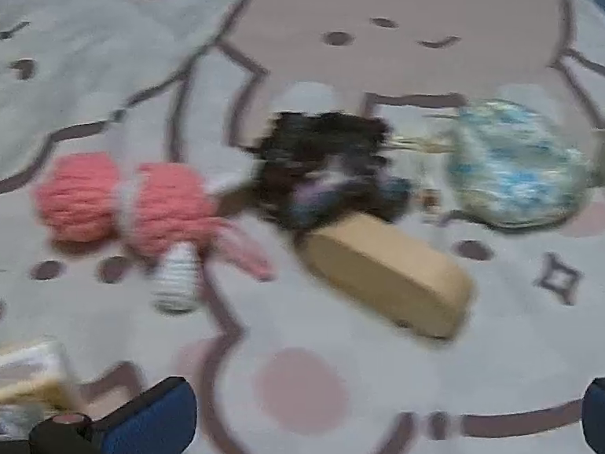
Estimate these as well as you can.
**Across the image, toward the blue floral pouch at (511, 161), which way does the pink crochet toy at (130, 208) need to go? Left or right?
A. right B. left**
A

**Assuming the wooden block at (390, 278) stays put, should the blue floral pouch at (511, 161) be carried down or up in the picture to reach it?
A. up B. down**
B

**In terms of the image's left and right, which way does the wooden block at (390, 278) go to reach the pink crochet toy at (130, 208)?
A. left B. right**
A

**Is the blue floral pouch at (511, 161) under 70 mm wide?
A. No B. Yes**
A

